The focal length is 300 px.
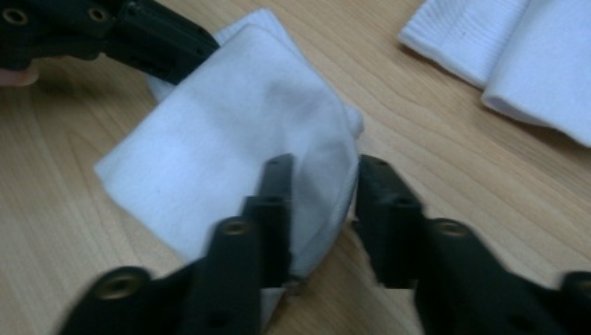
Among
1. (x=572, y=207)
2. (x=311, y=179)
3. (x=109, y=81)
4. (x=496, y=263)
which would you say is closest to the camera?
(x=496, y=263)

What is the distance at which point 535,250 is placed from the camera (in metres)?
0.118

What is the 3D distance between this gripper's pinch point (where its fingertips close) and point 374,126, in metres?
0.048

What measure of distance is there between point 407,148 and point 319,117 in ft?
0.186

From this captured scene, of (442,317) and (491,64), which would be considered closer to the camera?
(442,317)

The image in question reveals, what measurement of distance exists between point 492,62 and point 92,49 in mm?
168

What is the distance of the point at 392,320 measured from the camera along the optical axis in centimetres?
10.8

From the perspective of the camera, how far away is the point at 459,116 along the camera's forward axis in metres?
0.141

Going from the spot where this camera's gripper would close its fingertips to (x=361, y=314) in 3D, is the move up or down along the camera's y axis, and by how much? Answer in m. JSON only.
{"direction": "down", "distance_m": 0.045}

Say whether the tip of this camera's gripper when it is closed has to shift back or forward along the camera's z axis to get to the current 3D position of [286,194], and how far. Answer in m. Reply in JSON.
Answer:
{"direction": "back", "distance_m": 0.039}

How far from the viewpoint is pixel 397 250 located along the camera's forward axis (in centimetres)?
7.2

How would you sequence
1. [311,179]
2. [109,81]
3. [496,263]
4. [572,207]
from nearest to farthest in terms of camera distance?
[496,263], [311,179], [572,207], [109,81]

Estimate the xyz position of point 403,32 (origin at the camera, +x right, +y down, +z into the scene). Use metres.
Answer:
(0.052, -0.065, 0.144)

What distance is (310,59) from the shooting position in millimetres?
155

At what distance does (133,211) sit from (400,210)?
0.078 metres

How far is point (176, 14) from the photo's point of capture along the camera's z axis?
0.121m

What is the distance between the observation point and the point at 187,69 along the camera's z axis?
0.125 m

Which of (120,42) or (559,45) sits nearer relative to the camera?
(120,42)

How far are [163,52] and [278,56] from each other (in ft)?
0.163

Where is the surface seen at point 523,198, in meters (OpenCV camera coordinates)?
(0.096, 0.013, 0.126)

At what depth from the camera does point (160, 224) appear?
0.093m

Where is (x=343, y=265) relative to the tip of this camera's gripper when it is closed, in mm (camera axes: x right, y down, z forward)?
(10, 29, 3)

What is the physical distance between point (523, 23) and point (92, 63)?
211 millimetres

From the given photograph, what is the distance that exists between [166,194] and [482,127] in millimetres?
137

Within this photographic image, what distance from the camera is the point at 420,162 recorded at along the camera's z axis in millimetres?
132

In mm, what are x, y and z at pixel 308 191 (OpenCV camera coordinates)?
(4, 7, 93)

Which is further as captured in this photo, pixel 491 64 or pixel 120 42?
pixel 491 64
